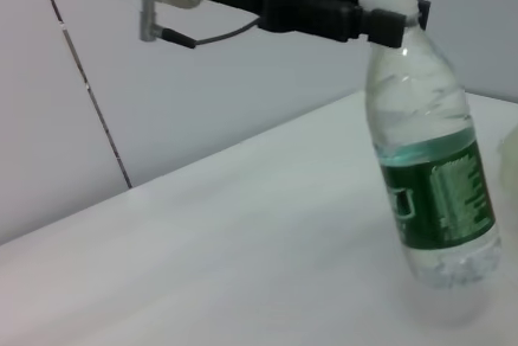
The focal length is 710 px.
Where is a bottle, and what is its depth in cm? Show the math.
Position in the image: (418, 110)
Edge pixels: (376, 150), (472, 123)
Apparent size = sqrt((472 - 376)**2 + (150 - 123)**2) = 100 px
Real size ~ 6.0 cm
Distance = focal length * real size / apparent size = 710 * 6.0 / 100 = 42.6 cm
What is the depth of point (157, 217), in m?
0.809
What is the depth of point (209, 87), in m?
0.961
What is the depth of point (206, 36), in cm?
94.5
